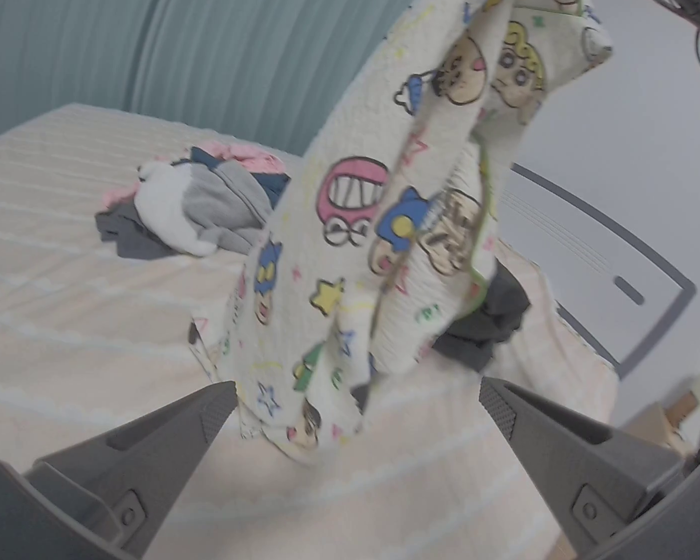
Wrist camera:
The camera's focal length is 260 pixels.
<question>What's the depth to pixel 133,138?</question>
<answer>Roughly 22.2 inches.</answer>
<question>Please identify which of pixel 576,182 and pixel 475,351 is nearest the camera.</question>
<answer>Pixel 475,351.</answer>
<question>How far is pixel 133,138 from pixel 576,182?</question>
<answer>Roughly 66.5 inches.</answer>
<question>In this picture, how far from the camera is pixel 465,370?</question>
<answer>Roughly 16.0 inches.</answer>
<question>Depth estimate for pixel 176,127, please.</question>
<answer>Roughly 30.3 inches.</answer>
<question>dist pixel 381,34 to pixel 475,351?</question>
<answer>Roughly 62.3 inches.</answer>
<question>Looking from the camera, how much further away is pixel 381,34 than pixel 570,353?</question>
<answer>Roughly 17.1 inches.</answer>
